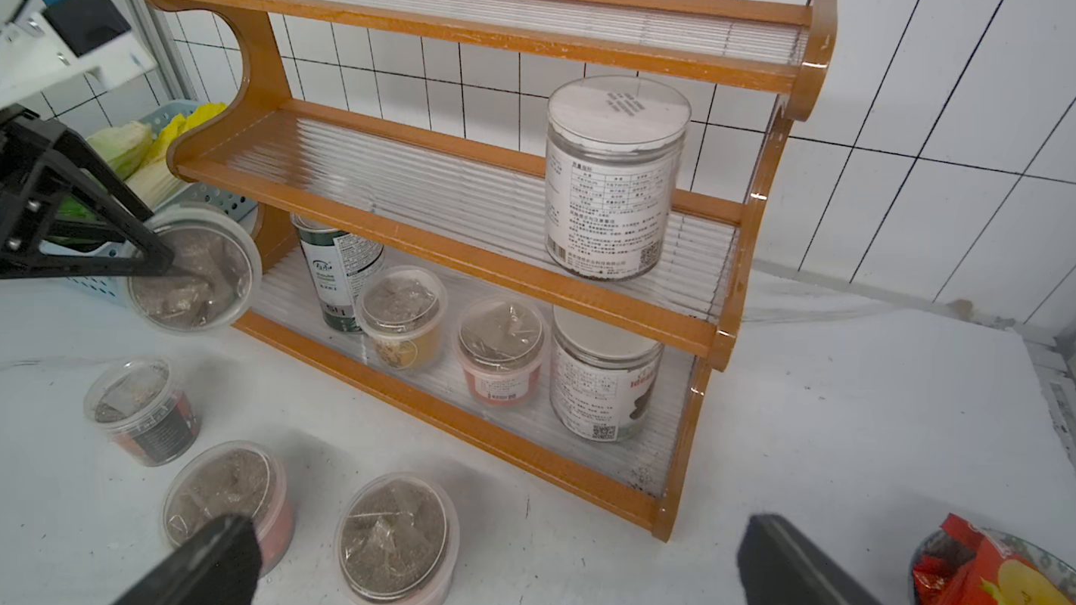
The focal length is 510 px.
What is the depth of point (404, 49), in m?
0.640
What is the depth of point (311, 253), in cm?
44.3
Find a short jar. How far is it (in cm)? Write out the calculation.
Location: (606, 360)
Edges: (552, 367), (652, 395)
Size in the image = sqrt((652 - 552)^2 + (395 - 367)^2) = 104 px
Real size: about 7.6 cm
Distance from the camera = focal length * real size / size in the image = 510 * 7.6 / 104 = 37.3 cm
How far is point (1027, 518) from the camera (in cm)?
37.1
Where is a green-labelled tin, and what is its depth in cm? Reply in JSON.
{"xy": [344, 259], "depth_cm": 44.3}
